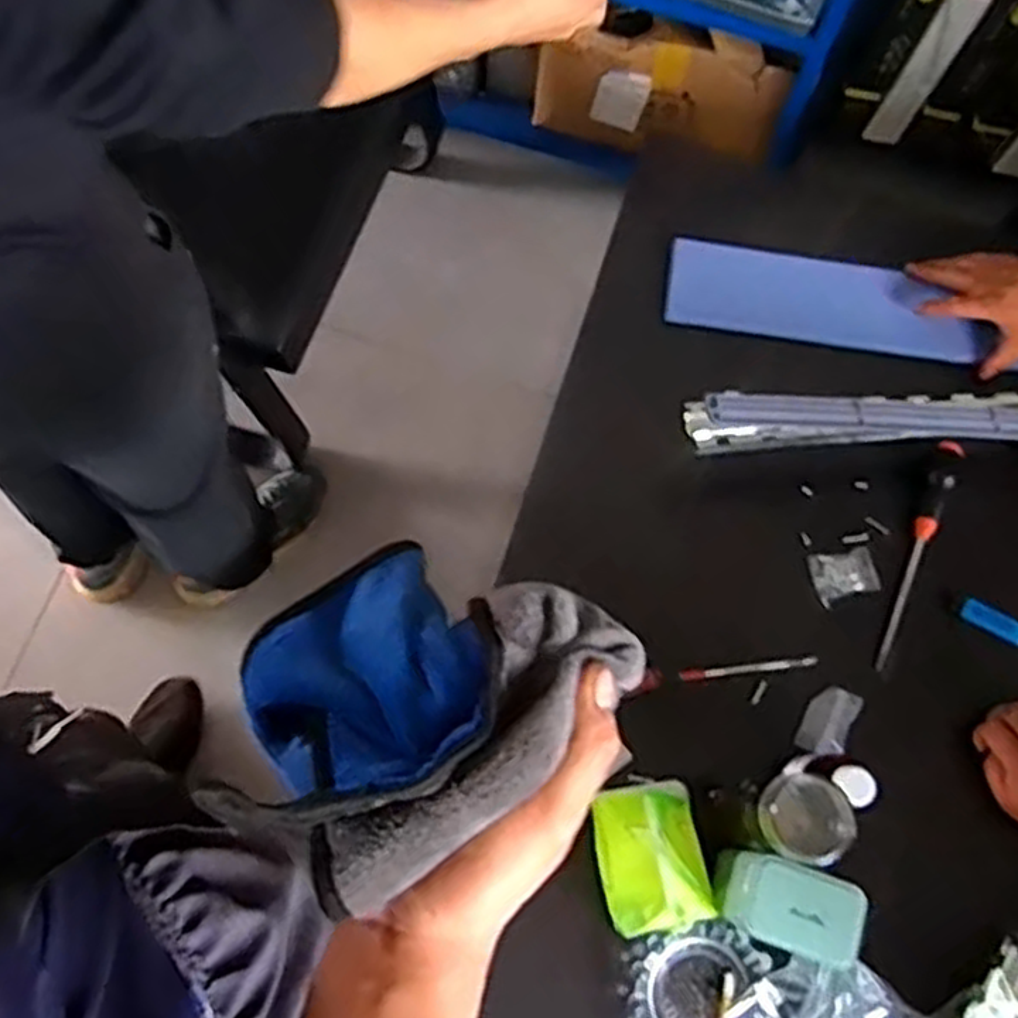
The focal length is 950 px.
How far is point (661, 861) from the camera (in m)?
0.808
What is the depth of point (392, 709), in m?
0.336
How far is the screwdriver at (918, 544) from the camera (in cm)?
97.6
